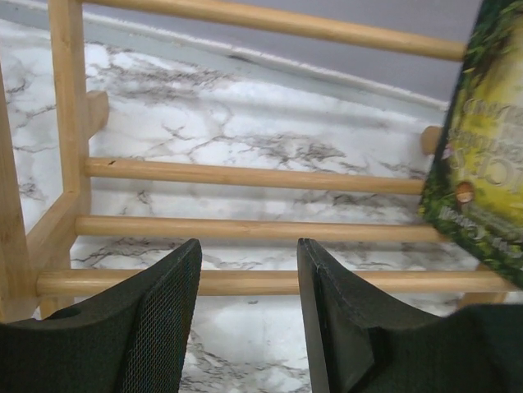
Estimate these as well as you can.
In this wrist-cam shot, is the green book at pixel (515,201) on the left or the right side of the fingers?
right

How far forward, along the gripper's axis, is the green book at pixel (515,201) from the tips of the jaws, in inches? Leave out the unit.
2.8

